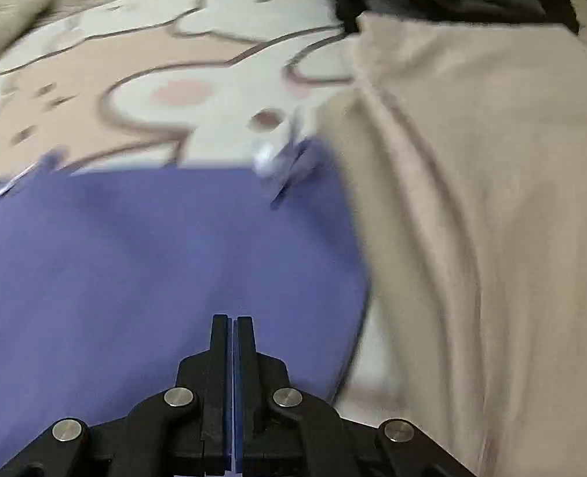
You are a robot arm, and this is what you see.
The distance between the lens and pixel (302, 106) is 29.1 cm.
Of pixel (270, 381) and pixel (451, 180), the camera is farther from pixel (451, 180).
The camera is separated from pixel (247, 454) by 6.3 cm.
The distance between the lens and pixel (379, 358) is 17.9 cm.
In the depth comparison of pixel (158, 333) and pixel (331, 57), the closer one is pixel (158, 333).
